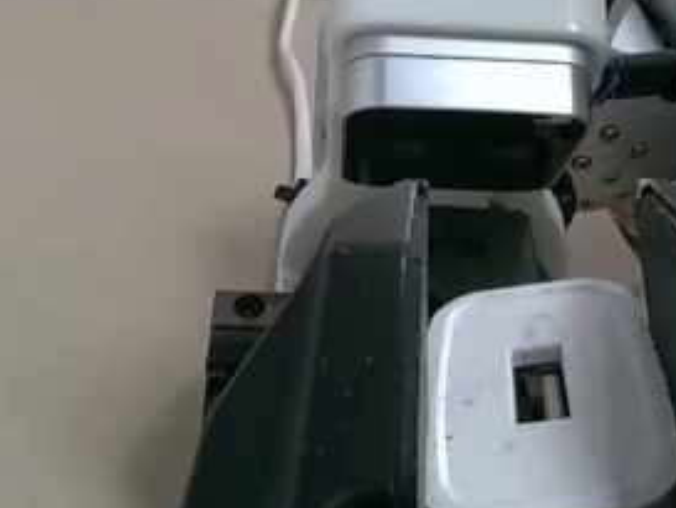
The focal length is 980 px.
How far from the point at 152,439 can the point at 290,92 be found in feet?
0.848

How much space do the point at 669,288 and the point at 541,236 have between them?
0.117 m

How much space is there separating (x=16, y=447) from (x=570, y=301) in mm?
187

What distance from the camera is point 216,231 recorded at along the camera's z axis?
1.124ft

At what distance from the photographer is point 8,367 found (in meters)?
0.274

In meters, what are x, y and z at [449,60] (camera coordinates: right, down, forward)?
(0.017, -0.029, 0.145)

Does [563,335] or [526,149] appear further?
[526,149]

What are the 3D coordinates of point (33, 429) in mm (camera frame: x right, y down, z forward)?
(-74, 42, 253)

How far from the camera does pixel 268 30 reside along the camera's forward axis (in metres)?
0.562

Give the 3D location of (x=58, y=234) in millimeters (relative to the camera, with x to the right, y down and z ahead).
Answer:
(-93, -7, 339)

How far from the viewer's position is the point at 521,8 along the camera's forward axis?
146mm

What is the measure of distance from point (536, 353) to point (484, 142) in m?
0.075

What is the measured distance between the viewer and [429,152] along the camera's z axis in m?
0.163

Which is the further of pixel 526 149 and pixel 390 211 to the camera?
pixel 526 149

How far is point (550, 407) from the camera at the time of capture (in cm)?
8.3

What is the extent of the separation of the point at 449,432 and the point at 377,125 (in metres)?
0.077

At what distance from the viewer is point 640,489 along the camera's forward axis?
2.97 inches

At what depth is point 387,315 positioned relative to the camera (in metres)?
0.074

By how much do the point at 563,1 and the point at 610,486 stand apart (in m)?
0.093

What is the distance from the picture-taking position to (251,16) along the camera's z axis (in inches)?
23.35
